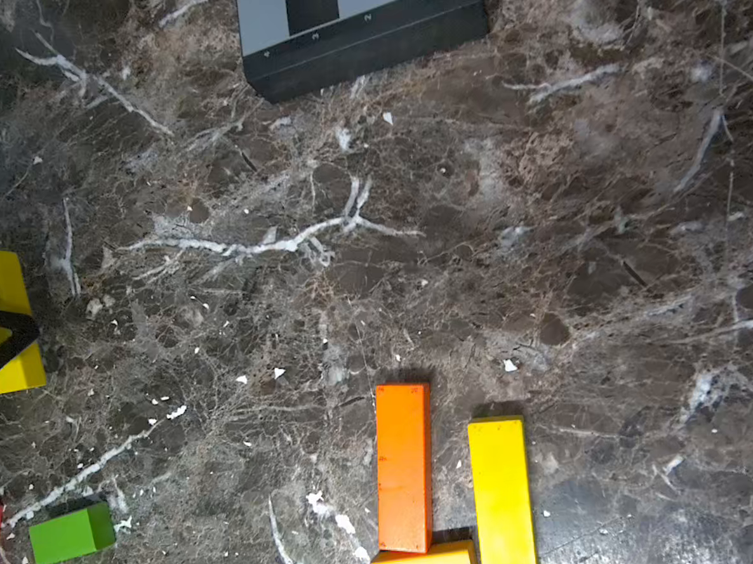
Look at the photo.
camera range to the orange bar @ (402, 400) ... 24.4 centimeters
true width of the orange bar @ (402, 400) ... 3.1 centimeters
